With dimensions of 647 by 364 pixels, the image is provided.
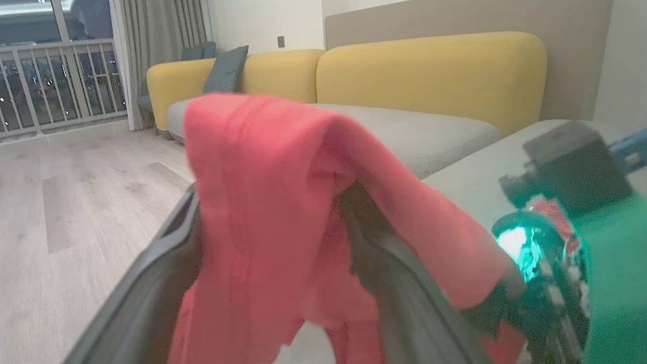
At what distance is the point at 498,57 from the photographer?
4.466 feet

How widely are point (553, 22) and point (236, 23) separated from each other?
288.8 cm

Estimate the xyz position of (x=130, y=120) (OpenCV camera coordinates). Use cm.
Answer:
(-215.9, -67.3, 341.2)

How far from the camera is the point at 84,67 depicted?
10.735 feet

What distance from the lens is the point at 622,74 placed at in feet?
4.950

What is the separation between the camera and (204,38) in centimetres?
380.9

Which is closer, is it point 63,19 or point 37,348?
point 37,348

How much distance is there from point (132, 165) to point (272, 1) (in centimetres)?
187.0

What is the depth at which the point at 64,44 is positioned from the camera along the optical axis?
121.42 inches

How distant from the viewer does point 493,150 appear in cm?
97.2

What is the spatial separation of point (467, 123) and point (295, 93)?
1262 mm

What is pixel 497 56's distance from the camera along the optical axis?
4.477 ft

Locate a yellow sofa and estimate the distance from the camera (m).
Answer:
(430, 72), 1.588 m

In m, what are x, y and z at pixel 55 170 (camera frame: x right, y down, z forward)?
(-2.036, -0.075, 2.270)

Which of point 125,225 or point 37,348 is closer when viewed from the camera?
point 37,348

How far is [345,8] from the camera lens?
259.9 centimetres

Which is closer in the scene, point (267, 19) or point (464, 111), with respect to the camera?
point (464, 111)

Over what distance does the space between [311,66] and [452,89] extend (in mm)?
1005
